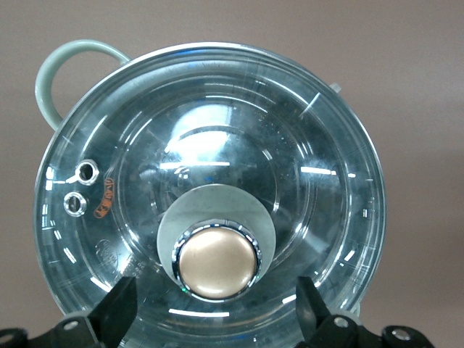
Q: If someone looks at this photo as it is, which side, left or right, should they search for the pale loop handle?
A: left
Q: To shift a digital zoom from framing the beige knob to framing the pale loop handle, which horizontal direction must the view pan in the image, right or left?
A: left
